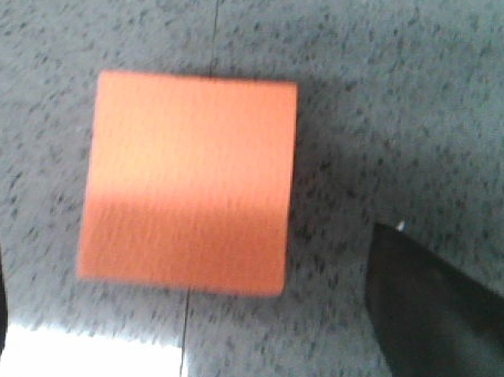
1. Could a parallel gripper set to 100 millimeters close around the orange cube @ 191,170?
yes
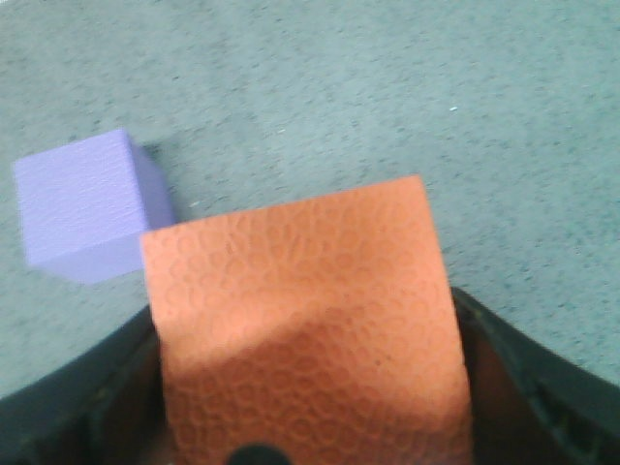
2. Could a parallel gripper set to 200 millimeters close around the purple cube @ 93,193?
yes
